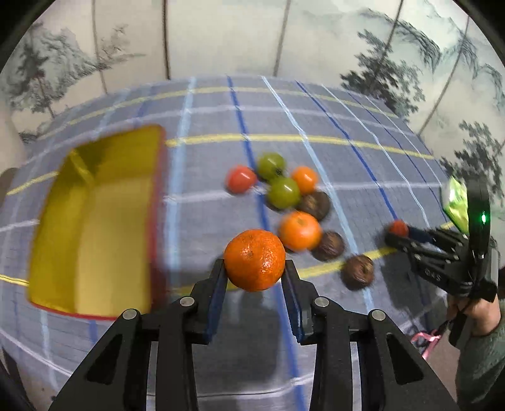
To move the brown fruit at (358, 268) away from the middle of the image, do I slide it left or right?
right
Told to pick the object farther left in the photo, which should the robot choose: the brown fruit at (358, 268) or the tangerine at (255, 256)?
the tangerine
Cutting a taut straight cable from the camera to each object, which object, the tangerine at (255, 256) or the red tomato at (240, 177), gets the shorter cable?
the tangerine
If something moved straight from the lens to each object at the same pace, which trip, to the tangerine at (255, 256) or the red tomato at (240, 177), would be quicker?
the tangerine
